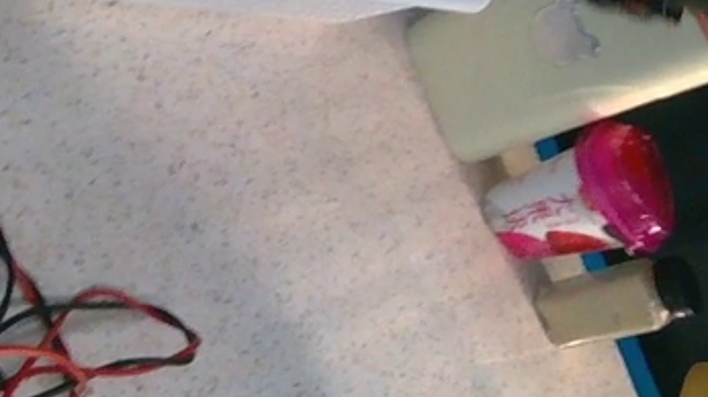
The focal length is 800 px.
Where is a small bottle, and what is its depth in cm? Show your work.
Position in the image: (633, 297)
Endpoints: (541, 322), (696, 282)
Size in the image = sqrt((696 - 541)^2 + (322 - 282)^2) = 160 px
True size ≈ 11.2 cm
Depth = focal length * true size / size in the image = 800 * 11.2 / 160 = 56.0 cm
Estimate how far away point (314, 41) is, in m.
0.538
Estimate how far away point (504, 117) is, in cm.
56.8
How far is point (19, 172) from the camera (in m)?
0.357
